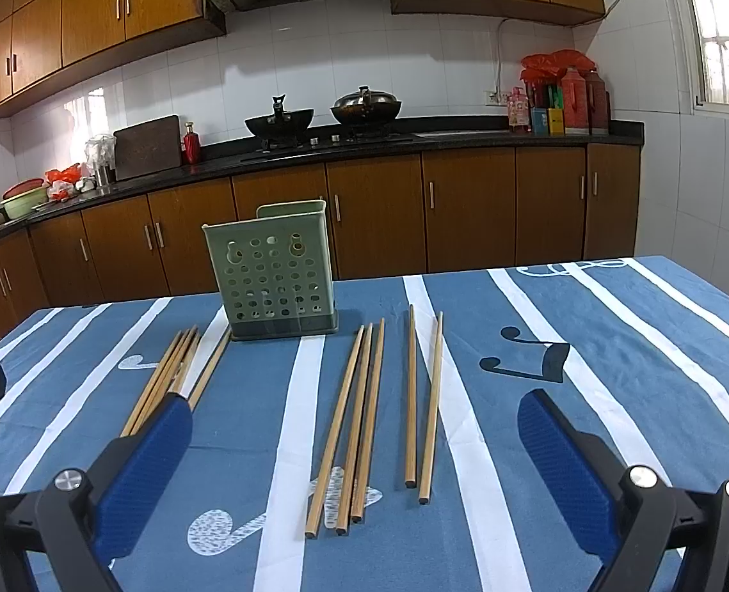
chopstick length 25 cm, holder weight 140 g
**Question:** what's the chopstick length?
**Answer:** 25 cm

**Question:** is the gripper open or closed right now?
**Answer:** wide open

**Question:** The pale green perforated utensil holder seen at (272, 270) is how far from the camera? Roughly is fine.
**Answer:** Estimated at 42 centimeters.

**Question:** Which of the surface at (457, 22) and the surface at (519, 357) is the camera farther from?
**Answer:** Looks like the surface at (457, 22).

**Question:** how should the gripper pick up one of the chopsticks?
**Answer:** grip it gently around the middle

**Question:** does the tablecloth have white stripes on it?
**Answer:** yes, it does

